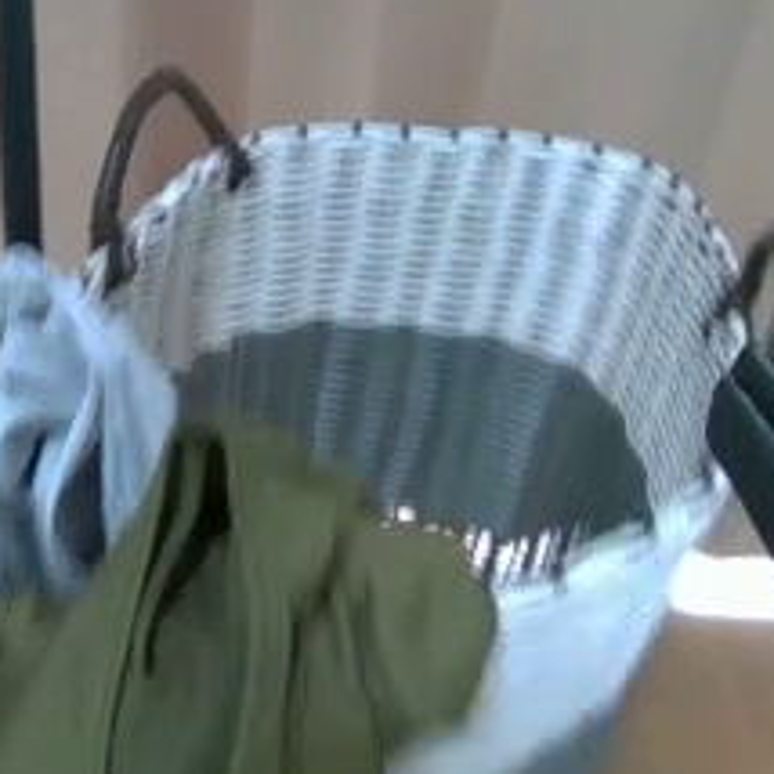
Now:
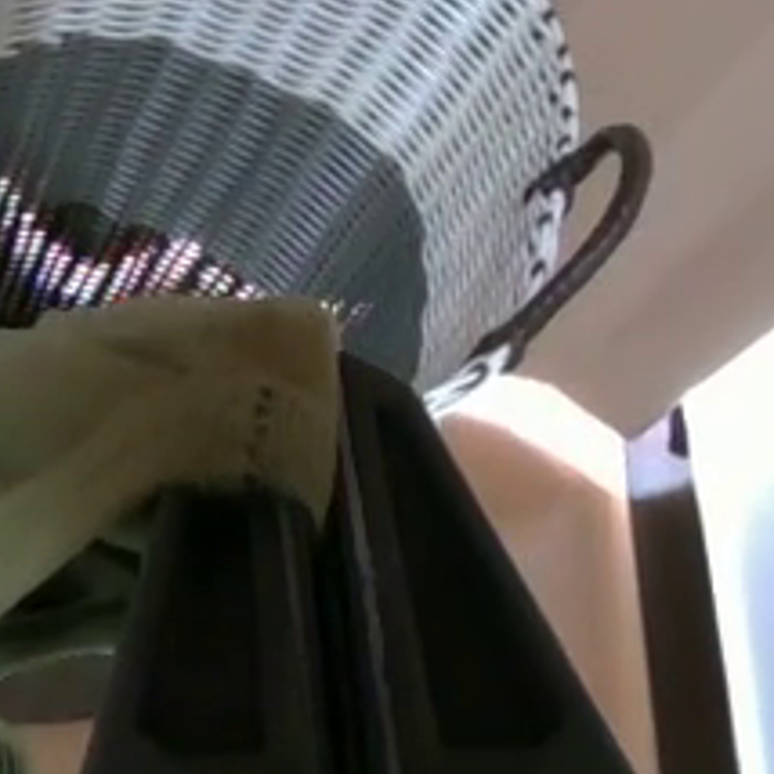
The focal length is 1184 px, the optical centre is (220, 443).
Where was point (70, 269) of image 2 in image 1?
hidden
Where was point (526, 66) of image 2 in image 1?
[668, 233]
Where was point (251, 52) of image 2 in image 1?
[408, 302]
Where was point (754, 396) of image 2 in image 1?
out of view
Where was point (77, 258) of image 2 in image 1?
hidden
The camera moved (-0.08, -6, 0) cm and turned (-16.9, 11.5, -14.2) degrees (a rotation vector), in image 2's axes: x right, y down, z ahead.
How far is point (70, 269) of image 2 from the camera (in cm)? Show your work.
Same point in image 1: hidden, so can't triangulate
Depth ≈ 89.0 cm
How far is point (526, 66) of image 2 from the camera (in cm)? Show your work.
Same point in image 1: (668, 233)
Lens distortion: small
With the camera's turn undone = (668, 233) rotated by (16.9, -11.5, 14.2) degrees = (521, -35)
Parallax in y = -35 − 66 = -101 px
Pixels from centre = -35 − 443 = -478 px
Depth = (focal length × move down − pixels from centre × move ahead) ÷ parallax = (1184 × (-6) − (-478) × 0) ÷ (-101) = (-7104 − 0) ÷ (-101) = -7104 ÷ (-101) = 70.3 cm
